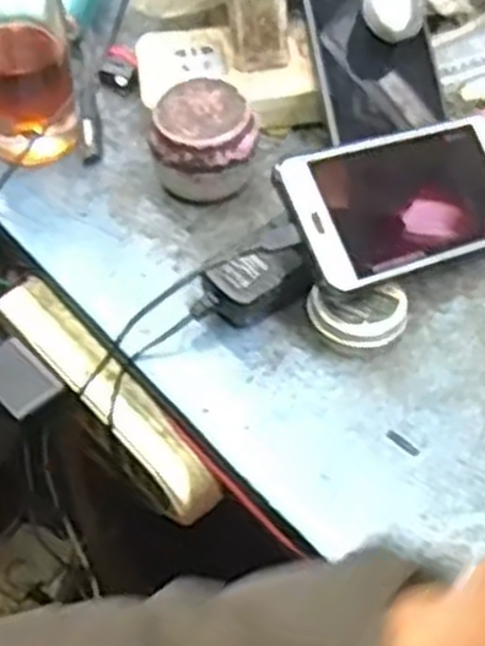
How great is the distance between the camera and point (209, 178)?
1.850 ft

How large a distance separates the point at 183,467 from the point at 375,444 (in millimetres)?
103

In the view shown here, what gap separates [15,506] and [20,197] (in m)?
0.688

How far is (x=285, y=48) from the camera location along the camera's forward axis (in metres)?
0.599

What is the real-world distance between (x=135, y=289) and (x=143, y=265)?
0.74 inches

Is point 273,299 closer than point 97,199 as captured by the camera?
Yes

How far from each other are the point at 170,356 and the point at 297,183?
0.112 m

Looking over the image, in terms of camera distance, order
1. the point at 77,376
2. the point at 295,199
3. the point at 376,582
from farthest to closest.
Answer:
1. the point at 77,376
2. the point at 295,199
3. the point at 376,582

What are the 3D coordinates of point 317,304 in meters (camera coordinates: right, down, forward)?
(0.039, -0.009, 0.510)

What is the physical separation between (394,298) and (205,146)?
0.451 ft

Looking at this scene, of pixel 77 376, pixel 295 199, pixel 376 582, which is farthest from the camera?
pixel 77 376

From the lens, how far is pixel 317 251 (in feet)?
1.613

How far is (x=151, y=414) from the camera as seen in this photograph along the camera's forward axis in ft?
1.716

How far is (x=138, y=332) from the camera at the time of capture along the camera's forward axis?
1.715ft

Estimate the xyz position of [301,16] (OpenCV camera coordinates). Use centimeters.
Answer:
(3.7, -19.2, 61.6)

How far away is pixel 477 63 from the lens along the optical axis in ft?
2.080

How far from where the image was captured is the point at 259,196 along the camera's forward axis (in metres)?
0.584

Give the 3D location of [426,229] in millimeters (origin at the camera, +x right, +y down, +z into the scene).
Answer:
(99, -50, 524)

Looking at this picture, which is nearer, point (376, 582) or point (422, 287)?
point (376, 582)

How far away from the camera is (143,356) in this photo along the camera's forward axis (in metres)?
0.509

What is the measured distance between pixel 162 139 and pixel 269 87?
0.094m

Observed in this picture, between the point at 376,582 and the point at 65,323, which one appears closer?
the point at 376,582

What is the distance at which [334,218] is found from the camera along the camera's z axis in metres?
0.501
